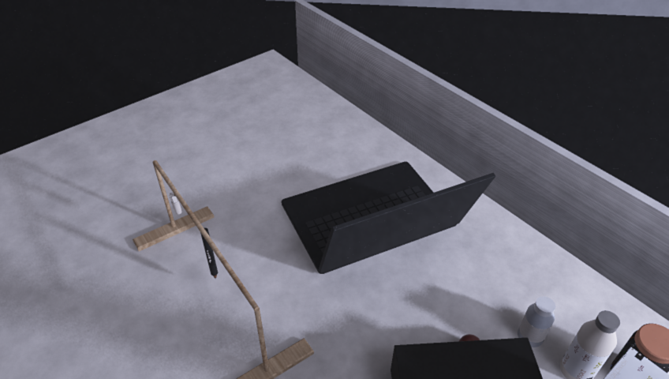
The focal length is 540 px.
How far is the bottle near (537, 320) from me, looking through this camera? Answer in mm. Reply in plain English.
Answer: The camera is separated from the bottle near (537, 320) by 861 mm.
Estimate the camera's range to the laptop near (379, 226). Answer in mm. Reply in plain English.
Answer: Seen from the camera, the laptop near (379, 226) lies at a depth of 908 mm.
Give the depth of the marker near (210, 256) relative to the camera. Answer in mm. Reply in plain English.
Answer: The estimated depth of the marker near (210, 256) from the camera is 895 mm.
Is the spot at (355, 290) less than 2000 mm away from where the picture was taken?
Answer: Yep.
